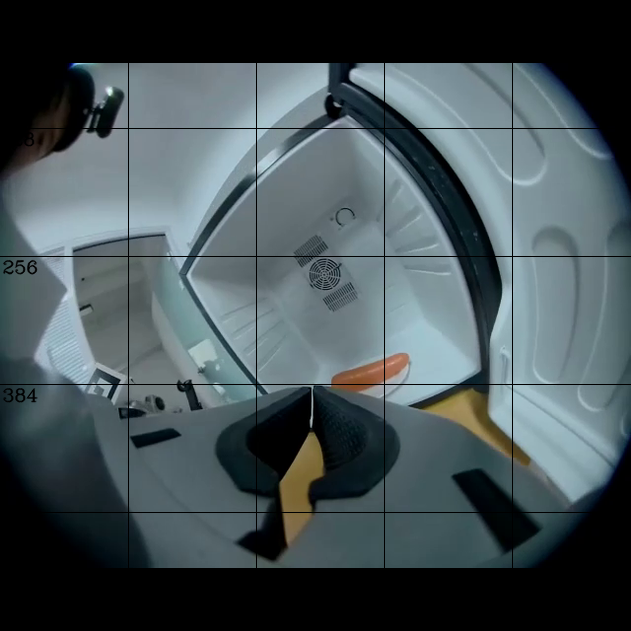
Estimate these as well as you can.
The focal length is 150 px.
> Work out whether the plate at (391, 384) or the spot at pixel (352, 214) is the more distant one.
spot at pixel (352, 214)
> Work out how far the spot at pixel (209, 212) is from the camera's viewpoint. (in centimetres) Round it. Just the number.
102
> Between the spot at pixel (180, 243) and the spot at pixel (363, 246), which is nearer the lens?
spot at pixel (363, 246)
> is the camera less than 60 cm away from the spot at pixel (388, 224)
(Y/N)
Y
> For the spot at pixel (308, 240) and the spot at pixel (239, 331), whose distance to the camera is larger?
spot at pixel (308, 240)
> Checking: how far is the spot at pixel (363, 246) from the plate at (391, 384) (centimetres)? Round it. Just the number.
32
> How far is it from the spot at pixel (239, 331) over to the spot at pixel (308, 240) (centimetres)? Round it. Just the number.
29
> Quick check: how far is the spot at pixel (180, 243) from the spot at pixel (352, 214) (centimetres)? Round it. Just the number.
157
